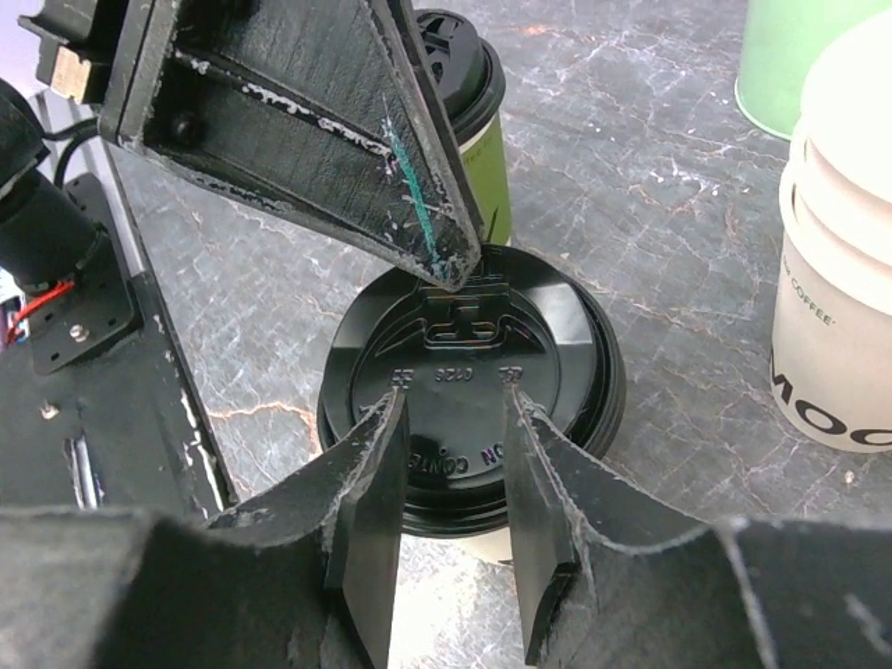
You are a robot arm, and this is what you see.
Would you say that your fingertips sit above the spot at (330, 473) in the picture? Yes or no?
yes

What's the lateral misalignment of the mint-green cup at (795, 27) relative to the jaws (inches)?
right 6.6 inches

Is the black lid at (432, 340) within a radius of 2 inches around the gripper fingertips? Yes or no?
yes

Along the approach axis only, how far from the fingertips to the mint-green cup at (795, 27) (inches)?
8.8 inches

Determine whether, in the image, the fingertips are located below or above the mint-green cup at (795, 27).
below

